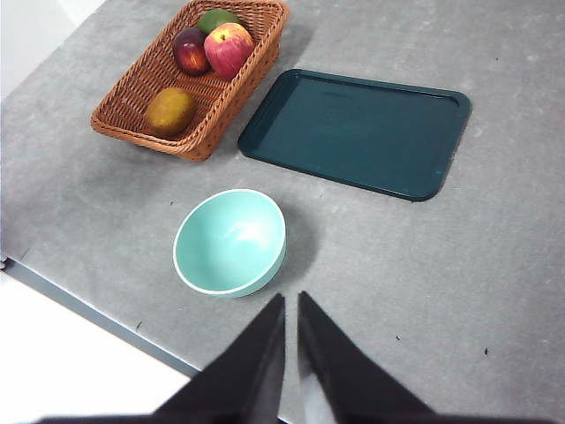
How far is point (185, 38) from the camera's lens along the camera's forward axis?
0.589m

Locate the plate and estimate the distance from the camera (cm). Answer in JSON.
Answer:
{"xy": [357, 132], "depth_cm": 50.4}

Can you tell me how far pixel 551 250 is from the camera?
37.7cm

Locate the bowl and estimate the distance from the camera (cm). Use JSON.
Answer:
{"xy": [230, 241], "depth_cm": 46.4}

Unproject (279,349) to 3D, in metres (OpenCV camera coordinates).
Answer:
(-0.003, 0.035, 0.100)

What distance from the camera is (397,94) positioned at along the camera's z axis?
0.521 metres

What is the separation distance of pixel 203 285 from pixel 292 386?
5.06 inches

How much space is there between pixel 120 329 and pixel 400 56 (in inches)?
19.83

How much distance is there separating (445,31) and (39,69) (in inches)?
29.33

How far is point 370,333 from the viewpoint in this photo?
1.235 ft

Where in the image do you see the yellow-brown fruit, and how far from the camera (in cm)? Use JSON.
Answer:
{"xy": [171, 110], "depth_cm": 53.9}

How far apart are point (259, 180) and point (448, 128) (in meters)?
0.235

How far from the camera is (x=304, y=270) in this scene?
0.427m

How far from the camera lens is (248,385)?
7.4 cm

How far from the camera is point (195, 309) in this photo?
0.434m

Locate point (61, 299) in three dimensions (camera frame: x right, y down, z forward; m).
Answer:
(-0.276, 0.108, 0.483)

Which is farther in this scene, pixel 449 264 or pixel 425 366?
pixel 449 264

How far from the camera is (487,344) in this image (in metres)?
0.348

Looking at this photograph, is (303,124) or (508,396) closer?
(508,396)

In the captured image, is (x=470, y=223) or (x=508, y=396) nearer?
(x=508, y=396)
